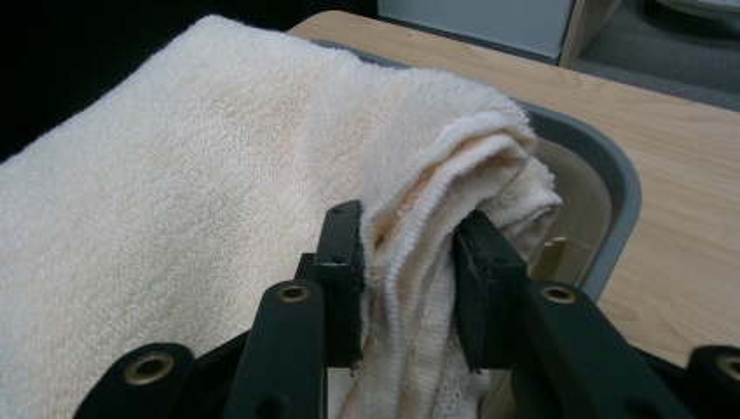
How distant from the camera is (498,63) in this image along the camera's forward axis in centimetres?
32.9

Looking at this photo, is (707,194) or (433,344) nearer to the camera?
(433,344)

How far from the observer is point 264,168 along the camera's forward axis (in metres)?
0.103

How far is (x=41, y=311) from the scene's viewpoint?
91 millimetres

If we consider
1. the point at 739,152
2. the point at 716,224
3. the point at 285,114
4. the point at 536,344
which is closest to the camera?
the point at 536,344

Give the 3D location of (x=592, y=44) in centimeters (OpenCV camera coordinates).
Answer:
(79.2, -58.4, 133.6)

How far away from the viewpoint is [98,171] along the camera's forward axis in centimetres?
10.8

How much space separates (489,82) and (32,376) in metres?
0.322

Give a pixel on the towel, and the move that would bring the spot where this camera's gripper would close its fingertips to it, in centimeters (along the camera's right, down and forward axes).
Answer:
(175, 175), offset (-6.0, -1.5, -1.2)

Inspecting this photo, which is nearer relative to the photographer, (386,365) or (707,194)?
(386,365)

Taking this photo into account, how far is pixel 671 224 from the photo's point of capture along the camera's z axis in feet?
0.684

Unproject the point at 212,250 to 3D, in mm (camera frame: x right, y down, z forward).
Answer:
(-39, 10, 95)

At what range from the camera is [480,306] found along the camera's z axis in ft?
0.244

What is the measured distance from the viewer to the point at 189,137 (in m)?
0.106

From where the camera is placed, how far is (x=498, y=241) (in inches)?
3.14

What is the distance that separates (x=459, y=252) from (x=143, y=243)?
0.254 ft

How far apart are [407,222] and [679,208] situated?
0.216 meters

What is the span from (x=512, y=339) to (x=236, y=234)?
2.69 inches
